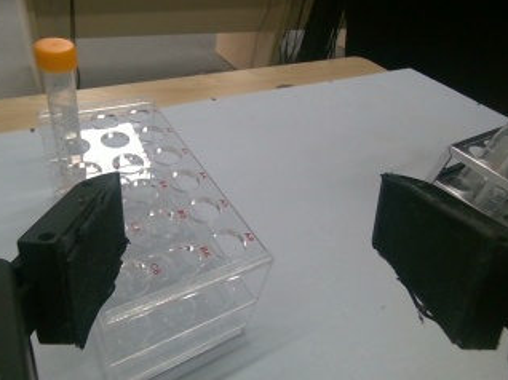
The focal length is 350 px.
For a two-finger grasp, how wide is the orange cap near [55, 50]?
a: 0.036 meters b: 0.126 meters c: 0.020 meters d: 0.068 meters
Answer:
c
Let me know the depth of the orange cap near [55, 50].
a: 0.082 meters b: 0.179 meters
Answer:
b
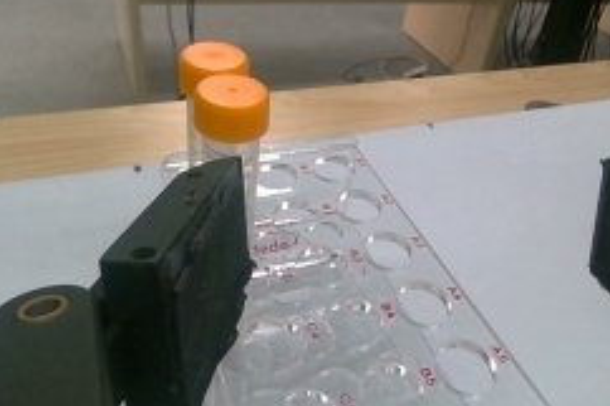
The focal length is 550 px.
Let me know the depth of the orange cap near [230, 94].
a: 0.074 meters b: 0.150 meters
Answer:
b
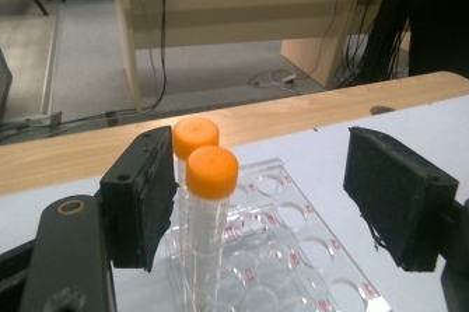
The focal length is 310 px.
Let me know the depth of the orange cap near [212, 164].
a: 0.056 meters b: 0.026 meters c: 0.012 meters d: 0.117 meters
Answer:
d
